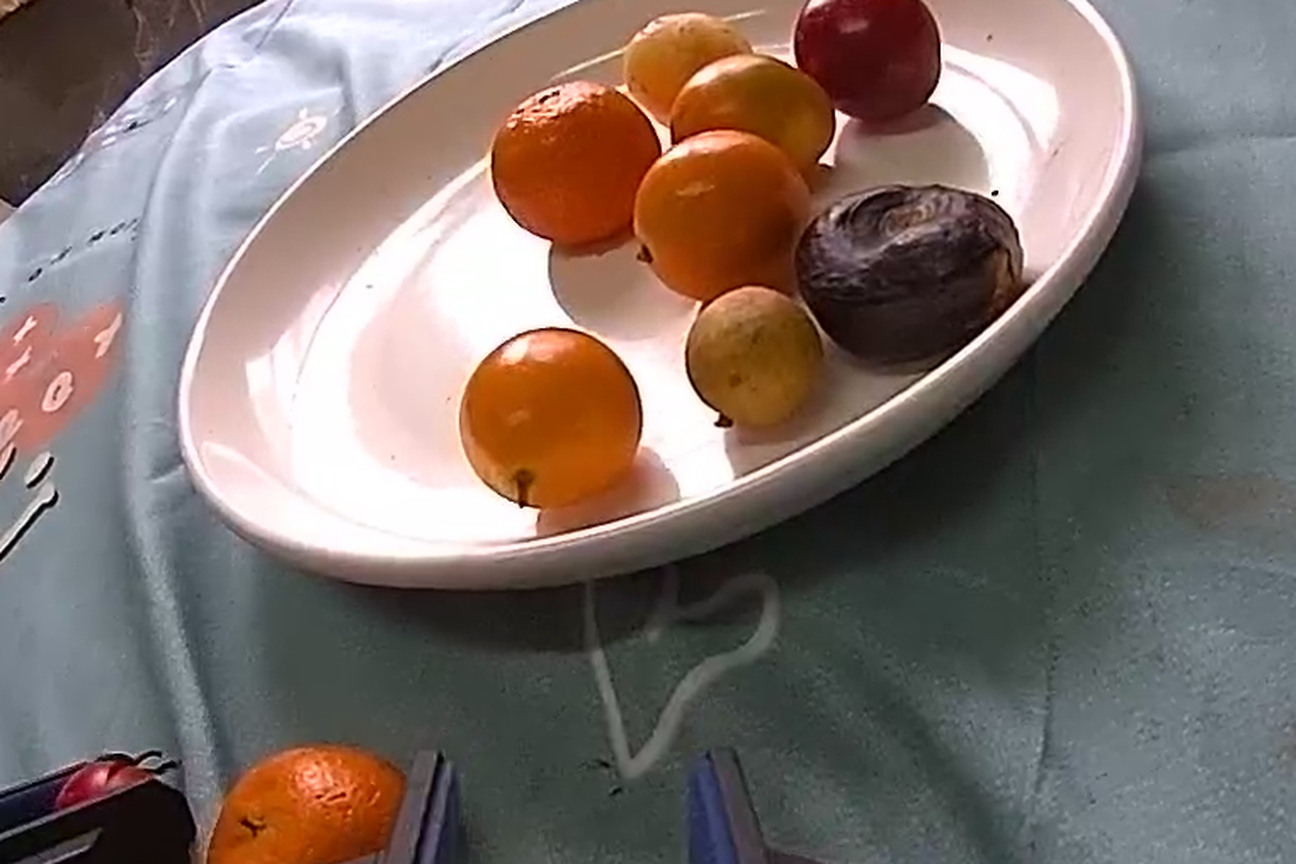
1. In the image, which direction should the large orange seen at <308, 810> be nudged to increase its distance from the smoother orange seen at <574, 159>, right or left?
left
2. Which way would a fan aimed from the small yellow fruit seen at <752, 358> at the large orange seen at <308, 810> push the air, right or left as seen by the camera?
left
